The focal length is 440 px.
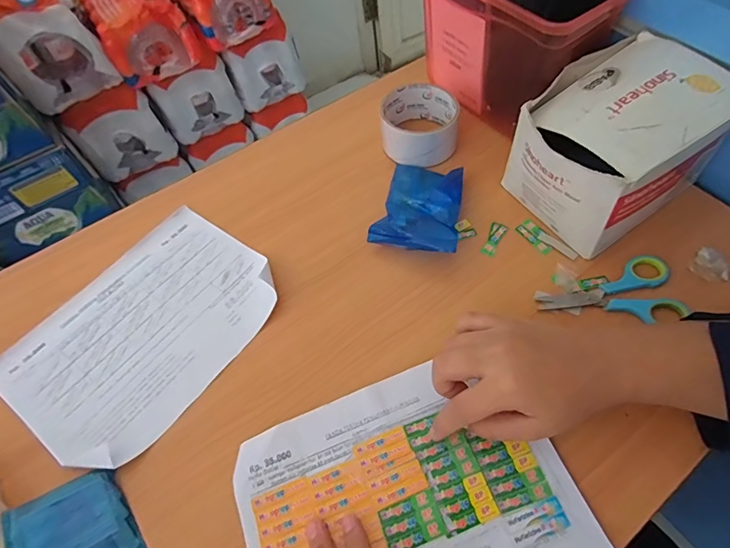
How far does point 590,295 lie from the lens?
1.192ft

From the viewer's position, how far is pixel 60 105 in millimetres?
1076

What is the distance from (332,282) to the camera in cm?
41.1

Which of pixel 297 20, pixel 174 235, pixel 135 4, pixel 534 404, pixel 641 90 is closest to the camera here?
pixel 534 404

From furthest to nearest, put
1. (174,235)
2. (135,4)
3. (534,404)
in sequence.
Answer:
(135,4) → (174,235) → (534,404)

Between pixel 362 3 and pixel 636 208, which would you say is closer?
pixel 636 208

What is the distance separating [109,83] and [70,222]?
346 millimetres

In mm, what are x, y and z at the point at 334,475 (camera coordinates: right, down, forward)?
(-20, 142, 316)

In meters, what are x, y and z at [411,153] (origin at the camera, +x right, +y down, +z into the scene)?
(0.049, -0.124, 0.454)

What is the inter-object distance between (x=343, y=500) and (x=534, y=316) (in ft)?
0.675

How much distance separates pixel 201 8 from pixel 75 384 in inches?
41.05

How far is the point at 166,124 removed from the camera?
4.101ft

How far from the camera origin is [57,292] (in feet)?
1.707

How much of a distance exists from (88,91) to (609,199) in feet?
3.878

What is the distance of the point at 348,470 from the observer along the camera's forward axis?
0.316 meters

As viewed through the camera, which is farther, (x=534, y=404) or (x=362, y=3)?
(x=362, y=3)

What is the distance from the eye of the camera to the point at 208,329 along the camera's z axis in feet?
1.296

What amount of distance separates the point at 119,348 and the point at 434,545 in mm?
298

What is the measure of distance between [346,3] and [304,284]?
1.548 m

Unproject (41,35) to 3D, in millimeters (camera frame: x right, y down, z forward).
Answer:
(-664, -493, 979)

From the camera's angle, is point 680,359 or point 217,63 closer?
point 680,359

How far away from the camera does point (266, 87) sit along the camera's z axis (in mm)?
1345

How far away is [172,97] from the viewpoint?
1.207m
